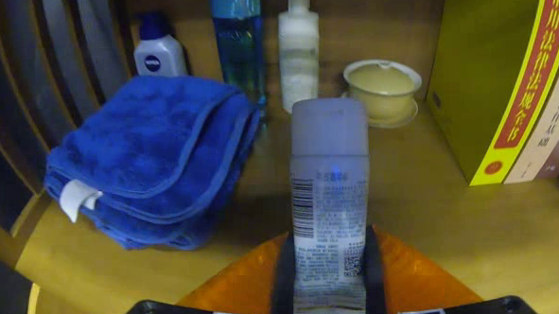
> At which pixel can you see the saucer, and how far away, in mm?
395,123, 318 millimetres
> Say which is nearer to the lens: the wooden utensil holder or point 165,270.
I can't see the wooden utensil holder here.
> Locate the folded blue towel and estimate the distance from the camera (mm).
153,158, 223 millimetres
